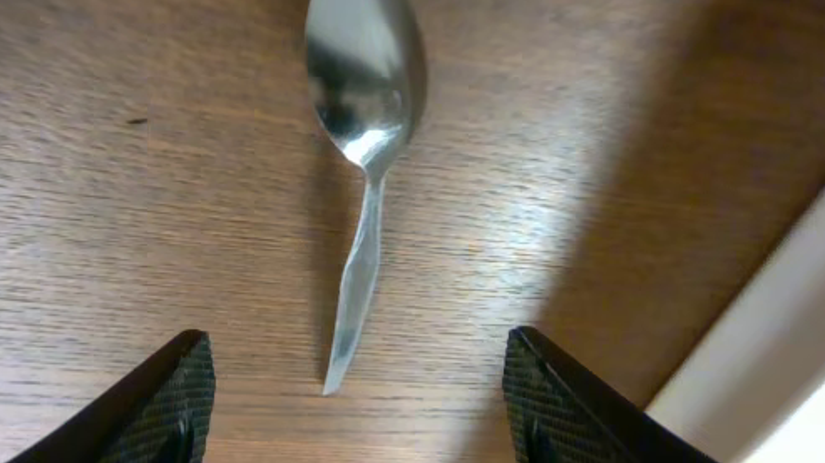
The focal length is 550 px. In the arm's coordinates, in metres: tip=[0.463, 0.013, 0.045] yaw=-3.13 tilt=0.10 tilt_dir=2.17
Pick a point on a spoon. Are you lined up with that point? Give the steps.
Spoon: pixel (363, 35)
Where the gripper would land: (349, 199)
Offset right in the image ≈ 0.003 m
Offset up in the image ≈ 0.045 m
Image right, in the arm's axes = (cos(yaw), sin(yaw)) = (cos(-3.13), sin(-3.13)) = (-1.000, -0.012)
Image up, in the arm's axes = (-sin(yaw), cos(yaw)) = (0.012, -1.000)
Move = offset right × image right + offset up × image up = 0.003 × (-1.000, -0.012) + 0.045 × (0.012, -1.000) = (-0.002, -0.045) m
New position = tip + move = (0.463, 0.013) + (-0.002, -0.045) = (0.461, -0.032) m
Length of the move = √((-0.002)² + (-0.045)²) = 0.045 m
Lined up (within 0.02 m)? 0.045 ≥ 0.02, so no
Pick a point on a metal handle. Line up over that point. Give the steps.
Metal handle: pixel (363, 261)
Where the gripper would land: (349, 199)
Offset right in the image ≈ 0.004 m
Offset up in the image ≈ -0.021 m
Image right, in the arm's axes = (cos(yaw), sin(yaw)) = (cos(-3.13), sin(-3.13)) = (-1.000, -0.012)
Image up, in the arm's axes = (-sin(yaw), cos(yaw)) = (0.012, -1.000)
Move = offset right × image right + offset up × image up = 0.004 × (-1.000, -0.012) + (-0.021) × (0.012, -1.000) = (-0.004, 0.021) m
New position = tip + move = (0.463, 0.013) + (-0.004, 0.021) = (0.459, 0.034) m
Length of the move = √((-0.004)² + 0.021²) = 0.021 m
Lined up before the move (within 0.02 m)? 0.021 ≥ 0.02, so no
